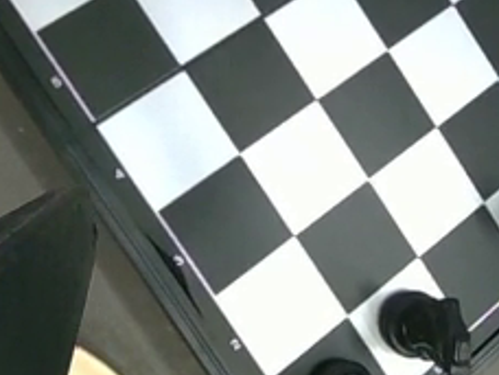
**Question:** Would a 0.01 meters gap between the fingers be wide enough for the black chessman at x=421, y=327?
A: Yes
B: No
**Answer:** B

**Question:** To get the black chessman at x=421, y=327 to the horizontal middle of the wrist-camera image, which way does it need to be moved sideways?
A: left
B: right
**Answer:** A

